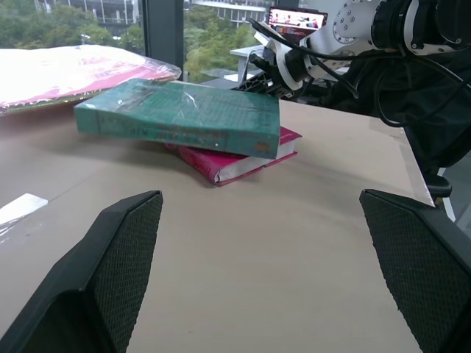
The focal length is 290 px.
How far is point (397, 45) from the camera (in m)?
0.306
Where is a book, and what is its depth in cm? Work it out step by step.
Location: (193, 115)
Opposite edges: (85, 101), (279, 128)
Size in pixels = sqrt((279 - 85)^2 + (128 - 101)^2) = 196 px
Real size ≈ 24.3 cm
Depth = focal length * real size / size in pixels = 290 * 24.3 / 196 = 36.0 cm
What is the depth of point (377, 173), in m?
0.405
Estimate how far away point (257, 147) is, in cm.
34.0
